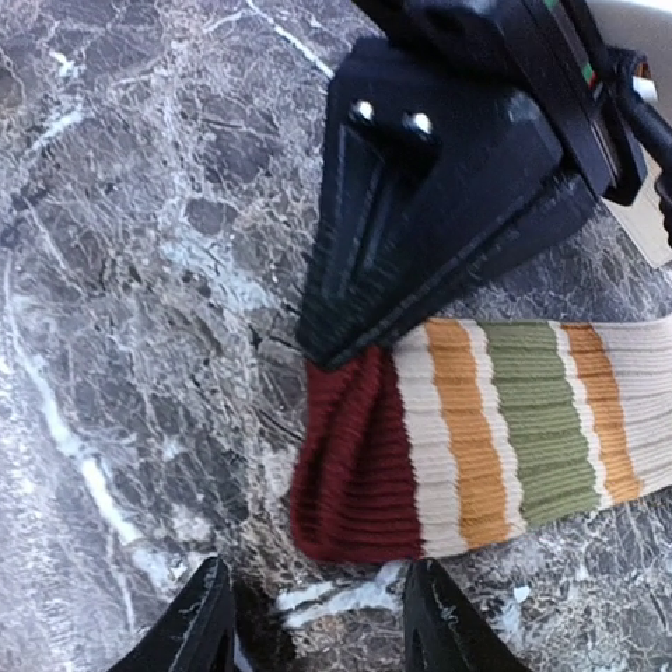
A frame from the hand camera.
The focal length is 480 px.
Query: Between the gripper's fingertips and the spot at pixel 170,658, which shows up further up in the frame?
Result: the gripper's fingertips
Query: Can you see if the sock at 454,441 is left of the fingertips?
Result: no
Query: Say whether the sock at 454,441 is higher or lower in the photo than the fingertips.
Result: higher
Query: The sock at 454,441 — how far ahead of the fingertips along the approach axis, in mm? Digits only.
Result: 42
